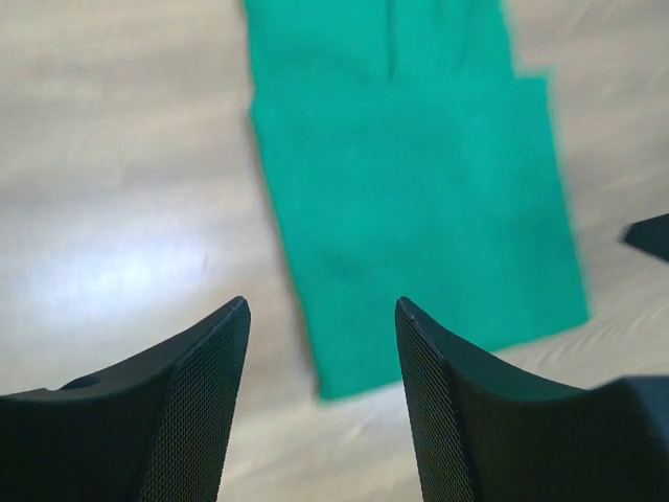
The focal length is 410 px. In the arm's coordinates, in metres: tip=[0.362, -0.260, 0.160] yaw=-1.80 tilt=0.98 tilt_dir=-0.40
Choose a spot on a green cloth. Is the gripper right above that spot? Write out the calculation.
Green cloth: at (408, 149)
Spot straight below the gripper: (277, 300)
Offset right in the image ≈ 0.094 m
Offset up in the image ≈ 0.112 m
Image right, in the arm's axes = (cos(yaw), sin(yaw)) = (cos(-1.80), sin(-1.80)) = (-0.227, -0.974)
Image up, in the arm's axes = (-sin(yaw), cos(yaw)) = (0.974, -0.227)
Move = offset right · image right + offset up · image up = 0.094 · (-0.227, -0.974) + 0.112 · (0.974, -0.227) = (0.088, -0.117) m
Target = tip + move = (0.362, -0.260) + (0.088, -0.117) = (0.450, -0.377) m
Distance to move = √(0.088² + (-0.117)²) = 0.146 m
Lined up (within 0.02 m)? 0.146 ≥ 0.02, so no
